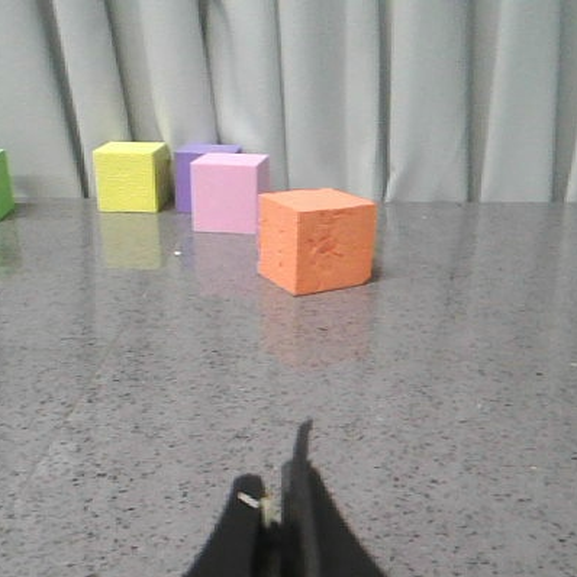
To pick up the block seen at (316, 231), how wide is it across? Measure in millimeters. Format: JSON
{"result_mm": 82}
